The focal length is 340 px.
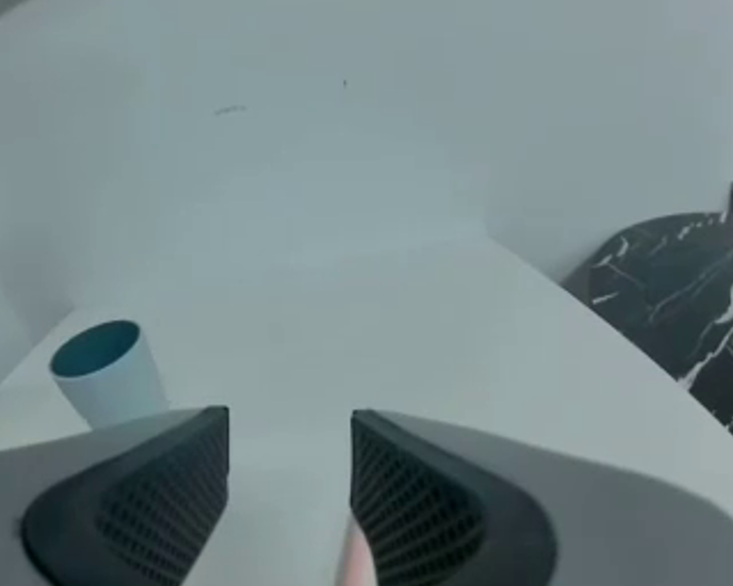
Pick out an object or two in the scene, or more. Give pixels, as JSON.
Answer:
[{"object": "cup", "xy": [104, 369]}]

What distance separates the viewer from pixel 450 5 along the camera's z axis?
0.414 meters

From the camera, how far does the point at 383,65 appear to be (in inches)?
17.38

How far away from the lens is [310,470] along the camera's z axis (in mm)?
271

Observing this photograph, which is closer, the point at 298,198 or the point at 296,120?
the point at 296,120

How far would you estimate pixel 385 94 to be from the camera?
1.525 feet

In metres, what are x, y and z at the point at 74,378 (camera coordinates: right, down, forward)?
(-0.202, 0.070, 0.189)

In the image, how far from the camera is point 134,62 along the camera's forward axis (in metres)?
0.354

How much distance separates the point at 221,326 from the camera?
0.451 meters

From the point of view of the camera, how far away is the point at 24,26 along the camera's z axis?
0.264 metres

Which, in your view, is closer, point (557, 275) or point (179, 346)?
point (179, 346)

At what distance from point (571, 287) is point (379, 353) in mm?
537

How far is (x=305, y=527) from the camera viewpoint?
23.0 centimetres

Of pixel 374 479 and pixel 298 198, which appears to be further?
pixel 298 198

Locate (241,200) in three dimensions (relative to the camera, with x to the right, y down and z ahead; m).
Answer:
(-0.192, -0.145, 0.499)

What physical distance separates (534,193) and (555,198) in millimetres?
49

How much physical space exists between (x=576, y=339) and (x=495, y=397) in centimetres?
12.1

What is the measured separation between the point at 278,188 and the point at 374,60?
0.791ft
